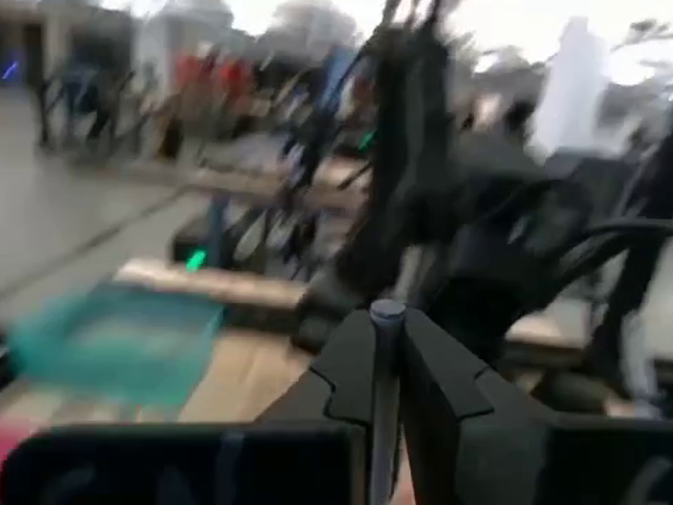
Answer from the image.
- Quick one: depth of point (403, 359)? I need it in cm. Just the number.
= 8.6
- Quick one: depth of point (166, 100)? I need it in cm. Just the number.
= 459.5
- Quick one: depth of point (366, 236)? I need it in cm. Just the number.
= 63.0
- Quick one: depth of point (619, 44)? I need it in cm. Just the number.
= 359.1
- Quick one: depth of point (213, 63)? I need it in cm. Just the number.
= 446.5
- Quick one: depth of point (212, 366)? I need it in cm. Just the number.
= 55.7
